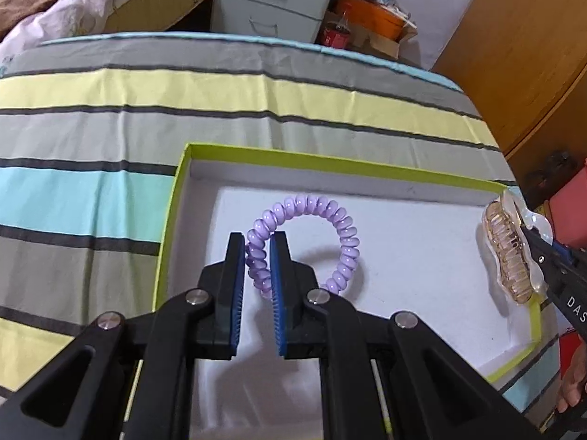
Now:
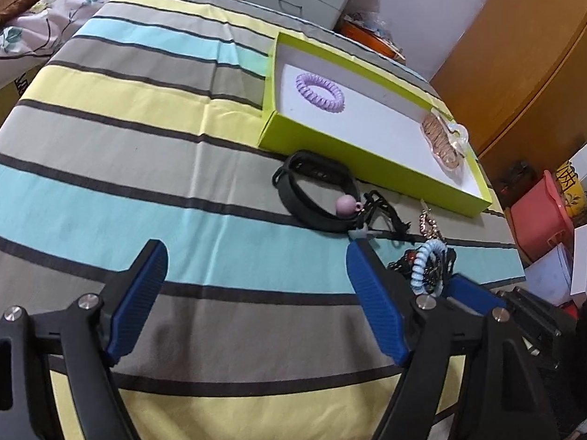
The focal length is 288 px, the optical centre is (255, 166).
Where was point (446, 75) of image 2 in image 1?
[464, 40]
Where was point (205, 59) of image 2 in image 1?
[75, 238]
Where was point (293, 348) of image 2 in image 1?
out of view
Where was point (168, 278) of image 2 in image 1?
out of view
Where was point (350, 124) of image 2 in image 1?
hidden
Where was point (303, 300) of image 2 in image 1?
out of view
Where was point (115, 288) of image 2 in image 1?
on the gripper
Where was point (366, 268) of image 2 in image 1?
out of view
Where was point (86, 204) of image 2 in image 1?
out of view
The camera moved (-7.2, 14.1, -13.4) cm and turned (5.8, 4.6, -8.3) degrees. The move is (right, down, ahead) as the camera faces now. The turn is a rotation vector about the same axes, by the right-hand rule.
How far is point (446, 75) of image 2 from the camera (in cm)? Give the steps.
In image 1: (464, 40)
Lens distortion: too large to triangulate
Estimated depth ~ 114.9 cm
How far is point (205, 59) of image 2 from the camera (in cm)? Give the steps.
In image 1: (75, 238)
Lens distortion: too large to triangulate
Estimated depth ~ 25.9 cm
